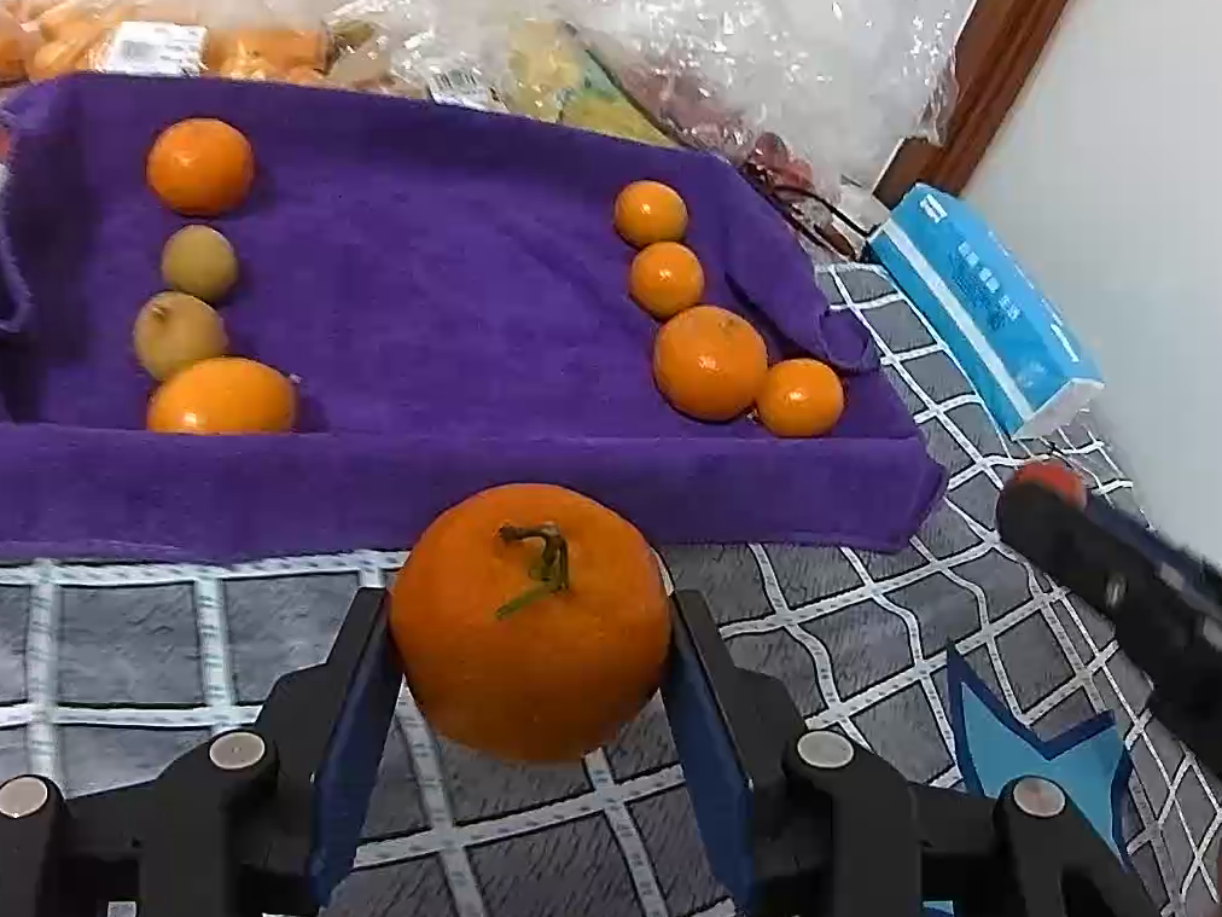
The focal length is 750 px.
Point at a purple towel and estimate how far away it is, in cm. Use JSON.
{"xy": [430, 259], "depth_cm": 28.5}
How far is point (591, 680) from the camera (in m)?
0.097
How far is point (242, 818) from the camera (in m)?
0.068
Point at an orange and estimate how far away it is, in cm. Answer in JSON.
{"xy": [530, 608], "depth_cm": 9.7}
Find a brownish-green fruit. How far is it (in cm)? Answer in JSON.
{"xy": [175, 330], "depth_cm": 18.7}
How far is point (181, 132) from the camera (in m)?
0.244
